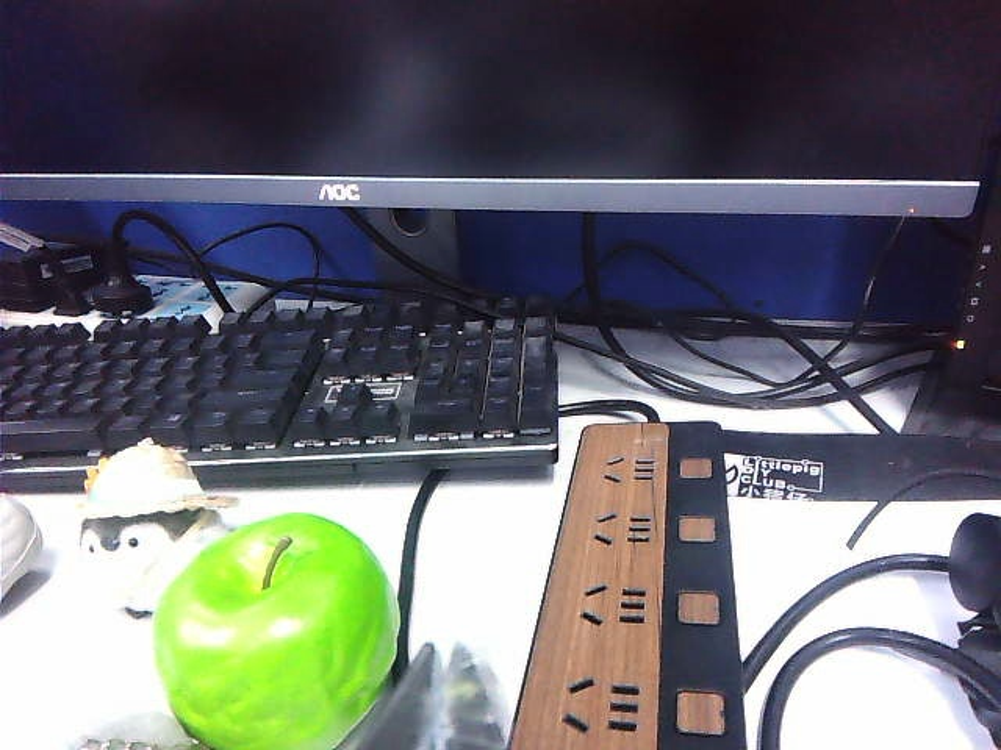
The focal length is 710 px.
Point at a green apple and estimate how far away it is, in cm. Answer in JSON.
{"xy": [276, 628], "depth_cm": 21.7}
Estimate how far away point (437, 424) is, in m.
0.36
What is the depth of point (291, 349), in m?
0.43
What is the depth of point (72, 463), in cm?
37.9
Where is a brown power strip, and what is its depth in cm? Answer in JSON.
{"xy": [606, 686], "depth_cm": 22.7}
